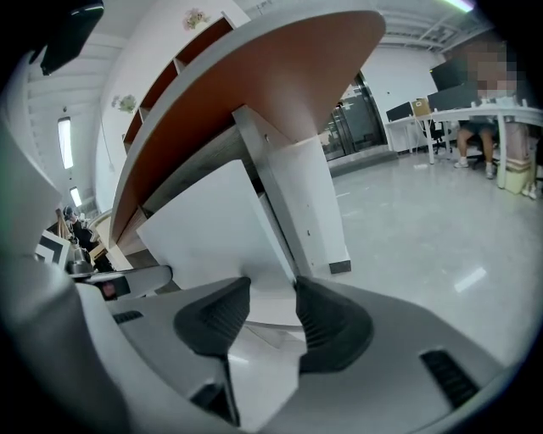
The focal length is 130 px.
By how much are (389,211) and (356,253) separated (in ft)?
1.782

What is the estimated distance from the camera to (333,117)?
6.860ft

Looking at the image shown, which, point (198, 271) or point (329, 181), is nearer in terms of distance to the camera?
point (198, 271)

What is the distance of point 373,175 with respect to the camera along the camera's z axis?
1.605 m

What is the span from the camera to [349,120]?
2.002m

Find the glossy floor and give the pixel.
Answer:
(424, 220)

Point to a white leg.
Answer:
[310,195]

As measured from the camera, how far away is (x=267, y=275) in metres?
0.098

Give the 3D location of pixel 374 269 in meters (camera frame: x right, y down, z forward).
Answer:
(0.552, 0.284, 0.552)

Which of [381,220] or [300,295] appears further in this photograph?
[381,220]

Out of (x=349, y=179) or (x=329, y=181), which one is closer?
(x=329, y=181)

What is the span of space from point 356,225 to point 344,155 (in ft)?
7.138

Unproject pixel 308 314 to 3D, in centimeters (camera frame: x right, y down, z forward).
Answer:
(2.6, 6.9, 7.5)

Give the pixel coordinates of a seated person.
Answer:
[488, 139]

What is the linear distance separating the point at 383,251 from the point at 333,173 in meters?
2.182

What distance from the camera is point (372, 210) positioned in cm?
97.5

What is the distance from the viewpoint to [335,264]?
58.8 cm

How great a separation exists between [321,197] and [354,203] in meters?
1.016

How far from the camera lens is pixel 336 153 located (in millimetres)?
2429

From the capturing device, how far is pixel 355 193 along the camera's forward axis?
138.4cm
